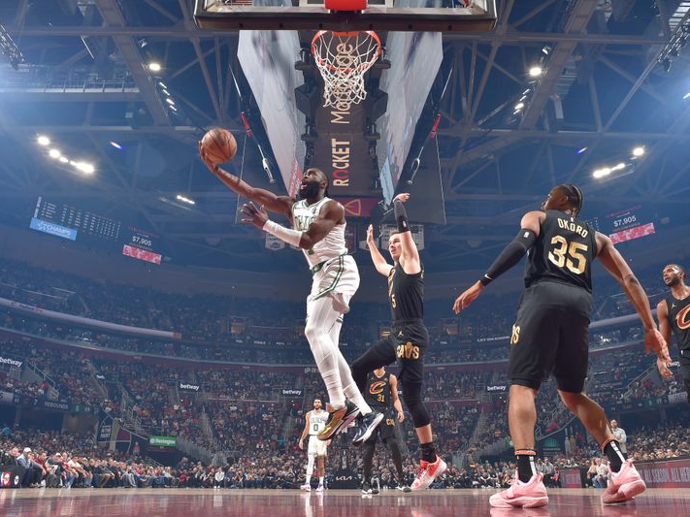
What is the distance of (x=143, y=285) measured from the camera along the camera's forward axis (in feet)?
118

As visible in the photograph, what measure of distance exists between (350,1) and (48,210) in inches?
1109

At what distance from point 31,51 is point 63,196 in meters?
9.43

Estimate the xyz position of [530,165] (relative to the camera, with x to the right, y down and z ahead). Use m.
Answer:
(8.48, -4.26, 24.54)

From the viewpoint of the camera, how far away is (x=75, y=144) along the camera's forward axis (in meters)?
23.9

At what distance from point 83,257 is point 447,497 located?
32.4 m

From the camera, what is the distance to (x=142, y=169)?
25766 millimetres

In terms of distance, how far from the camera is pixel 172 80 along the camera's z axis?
64.0 feet

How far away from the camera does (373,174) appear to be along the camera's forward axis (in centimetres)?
1532

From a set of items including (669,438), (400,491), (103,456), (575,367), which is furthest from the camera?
(103,456)

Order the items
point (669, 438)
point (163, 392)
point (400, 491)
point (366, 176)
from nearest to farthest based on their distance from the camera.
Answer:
point (400, 491) < point (366, 176) < point (669, 438) < point (163, 392)

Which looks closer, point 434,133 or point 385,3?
point 385,3

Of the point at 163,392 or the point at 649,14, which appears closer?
the point at 649,14

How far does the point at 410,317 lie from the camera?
251 inches

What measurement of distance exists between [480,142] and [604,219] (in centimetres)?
1132

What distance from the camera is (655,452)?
19259 mm

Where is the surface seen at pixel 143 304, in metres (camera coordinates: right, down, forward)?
(-12.86, 2.91, 34.69)

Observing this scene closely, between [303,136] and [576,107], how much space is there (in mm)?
13007

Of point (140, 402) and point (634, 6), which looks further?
point (140, 402)

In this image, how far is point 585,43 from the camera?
15757 mm

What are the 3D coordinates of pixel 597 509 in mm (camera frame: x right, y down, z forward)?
(1517, 1511, 3218)

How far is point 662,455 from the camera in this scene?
17.3m

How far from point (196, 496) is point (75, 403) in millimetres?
22827
